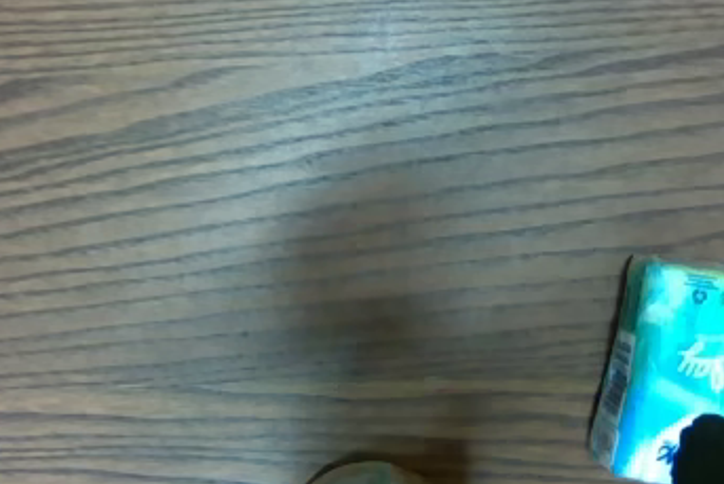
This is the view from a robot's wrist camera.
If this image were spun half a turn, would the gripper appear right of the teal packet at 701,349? yes
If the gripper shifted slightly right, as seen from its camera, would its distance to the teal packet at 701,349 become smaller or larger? smaller
